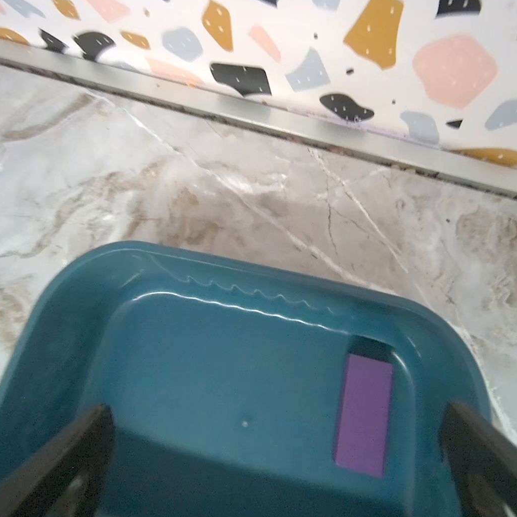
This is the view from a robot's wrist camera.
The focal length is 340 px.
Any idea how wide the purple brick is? 30 millimeters
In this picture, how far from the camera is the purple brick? 216 millimeters
